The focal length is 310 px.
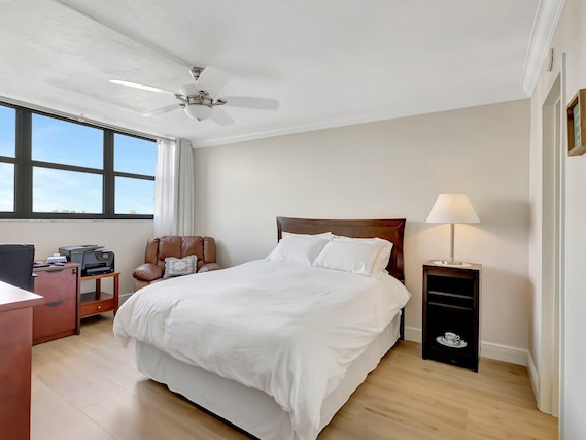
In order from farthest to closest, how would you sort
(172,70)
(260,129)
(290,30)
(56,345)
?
(260,129) → (56,345) → (172,70) → (290,30)

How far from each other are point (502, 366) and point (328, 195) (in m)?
2.41

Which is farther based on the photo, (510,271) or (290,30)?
(510,271)

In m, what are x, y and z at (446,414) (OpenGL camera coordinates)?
(1.02, -1.30, -2.09)

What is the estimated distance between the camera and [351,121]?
371 centimetres

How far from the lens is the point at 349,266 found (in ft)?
9.93

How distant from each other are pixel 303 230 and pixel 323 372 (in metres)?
2.45

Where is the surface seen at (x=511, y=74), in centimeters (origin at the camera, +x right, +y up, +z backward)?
(183, 122, -265)

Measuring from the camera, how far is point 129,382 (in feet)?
7.68

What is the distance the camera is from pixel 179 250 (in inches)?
174

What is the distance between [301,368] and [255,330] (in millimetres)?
325

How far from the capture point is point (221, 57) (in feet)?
7.65

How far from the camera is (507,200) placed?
2924 millimetres

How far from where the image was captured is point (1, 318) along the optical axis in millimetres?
1070

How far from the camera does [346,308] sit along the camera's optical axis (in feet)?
6.89

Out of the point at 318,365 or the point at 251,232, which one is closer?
the point at 318,365

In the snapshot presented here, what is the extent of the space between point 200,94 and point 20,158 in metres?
2.50

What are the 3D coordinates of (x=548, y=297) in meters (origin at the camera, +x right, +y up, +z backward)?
(1.76, -0.53, -2.18)

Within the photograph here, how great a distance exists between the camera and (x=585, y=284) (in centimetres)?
132

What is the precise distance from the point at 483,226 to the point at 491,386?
1396 millimetres

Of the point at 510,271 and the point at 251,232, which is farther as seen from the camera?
the point at 251,232

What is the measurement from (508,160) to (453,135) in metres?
0.54

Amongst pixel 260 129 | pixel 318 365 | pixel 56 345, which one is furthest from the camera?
pixel 260 129
